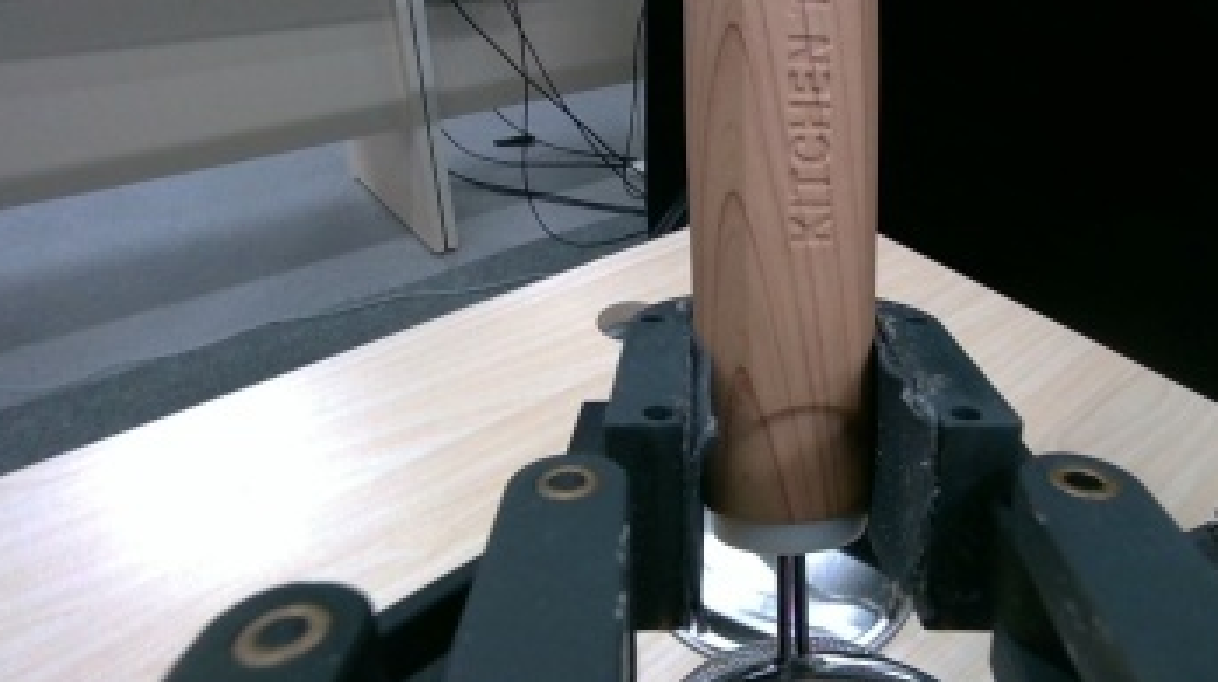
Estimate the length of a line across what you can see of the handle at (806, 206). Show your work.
Physical size ~ 2.3 cm
Opposite edges: (691, 206), (876, 206)
Size in pixels = 876 - 691 = 185 px
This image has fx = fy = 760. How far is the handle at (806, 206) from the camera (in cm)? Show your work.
Depth = focal length * physical size / size in pixels = 760 * 2.3 / 185 = 9.4 cm
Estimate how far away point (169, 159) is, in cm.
134.7
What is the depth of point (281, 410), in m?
0.442
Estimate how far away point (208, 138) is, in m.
1.369
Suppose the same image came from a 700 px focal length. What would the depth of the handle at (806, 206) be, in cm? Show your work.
Depth = focal length * physical size / size in pixels = 700 * 2.3 / 185 = 8.7 cm
